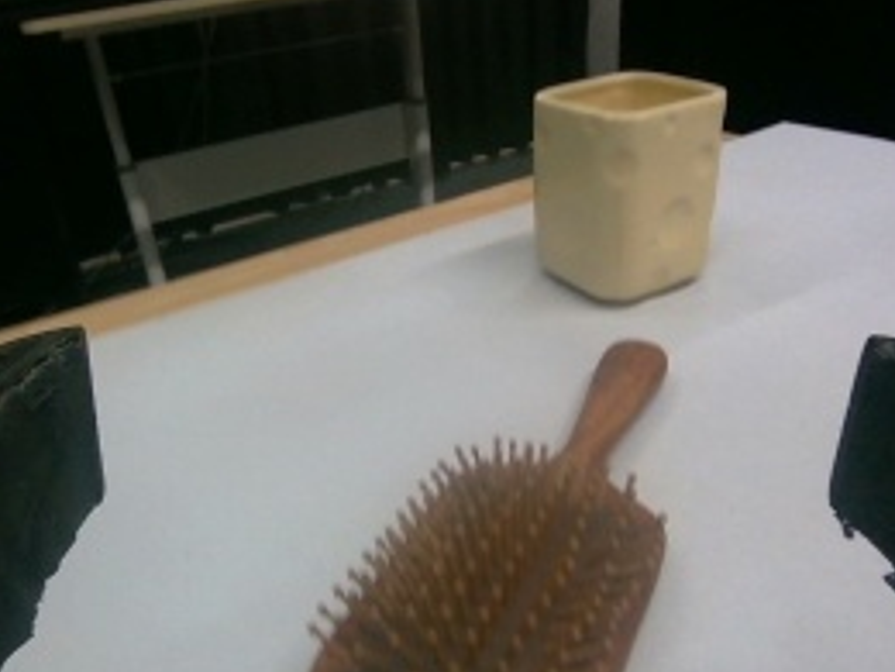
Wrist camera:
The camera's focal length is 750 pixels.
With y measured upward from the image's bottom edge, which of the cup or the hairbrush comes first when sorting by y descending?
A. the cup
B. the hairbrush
A.
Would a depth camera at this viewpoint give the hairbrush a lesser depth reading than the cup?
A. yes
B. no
A.
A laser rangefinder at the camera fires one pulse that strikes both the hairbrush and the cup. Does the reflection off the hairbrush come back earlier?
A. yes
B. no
A.
